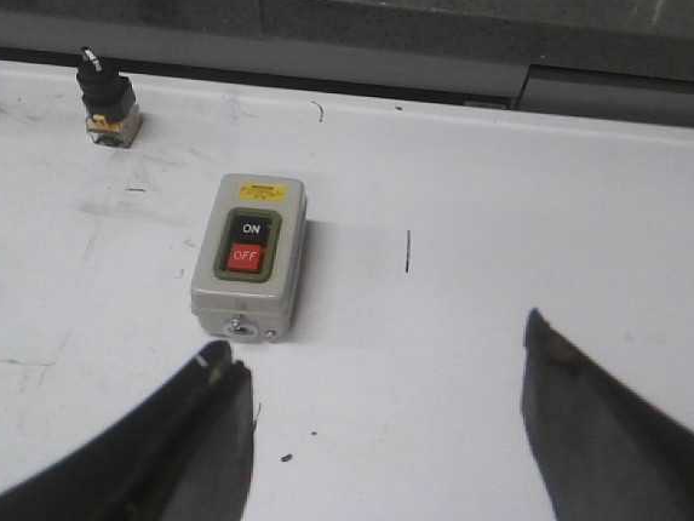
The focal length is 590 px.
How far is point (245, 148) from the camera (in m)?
0.48
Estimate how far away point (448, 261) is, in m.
0.43
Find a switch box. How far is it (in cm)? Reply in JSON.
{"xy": [247, 269], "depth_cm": 34.6}
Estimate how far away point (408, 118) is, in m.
0.52
